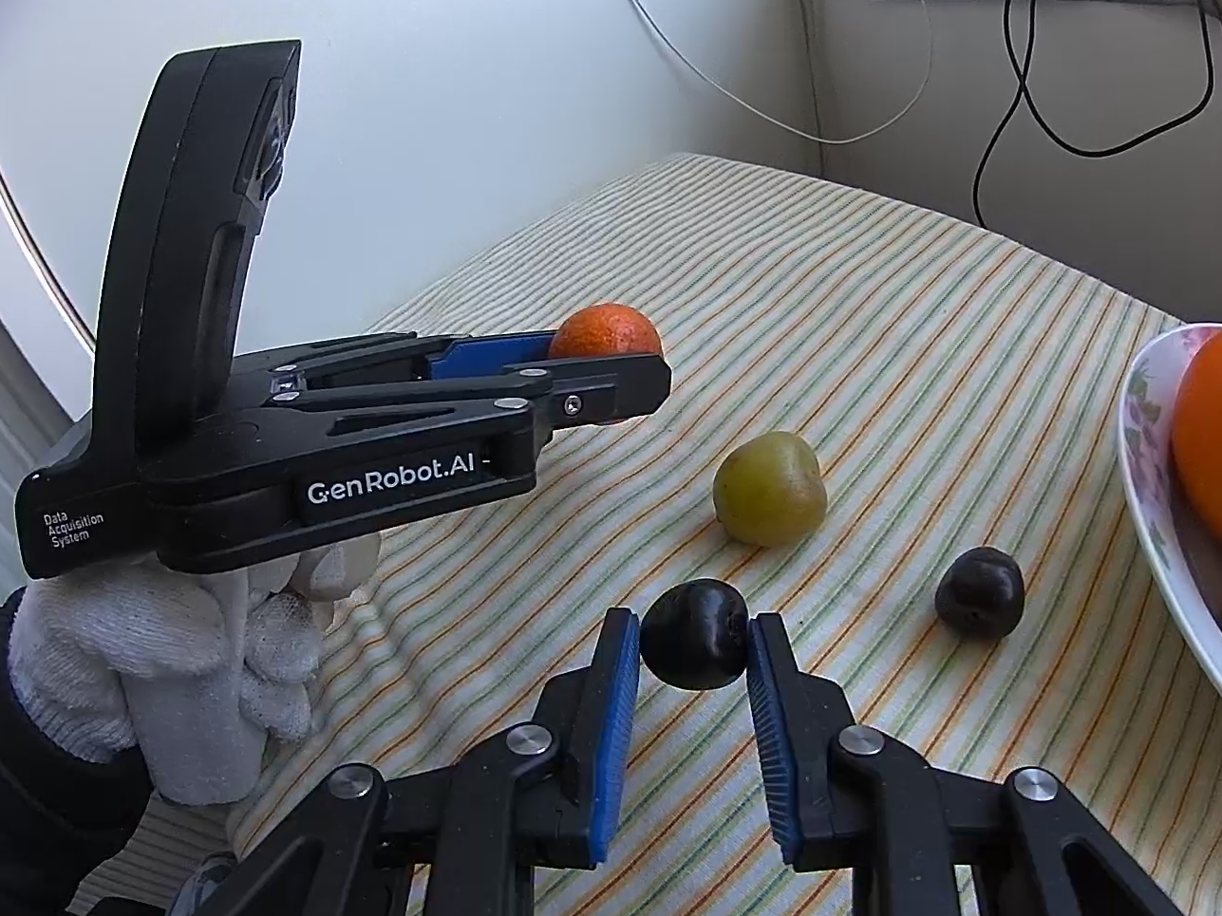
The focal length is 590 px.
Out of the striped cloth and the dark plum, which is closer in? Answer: The dark plum
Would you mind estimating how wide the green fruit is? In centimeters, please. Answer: 3.2 centimeters
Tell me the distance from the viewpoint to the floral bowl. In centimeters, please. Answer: 12.7 centimeters
